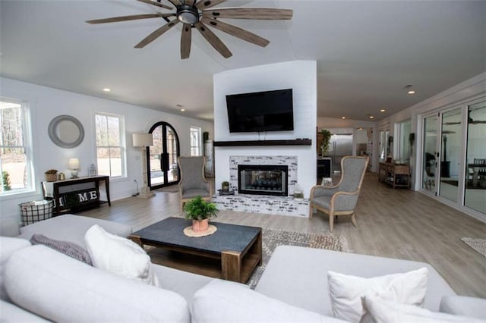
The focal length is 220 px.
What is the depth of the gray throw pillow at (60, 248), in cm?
121.9
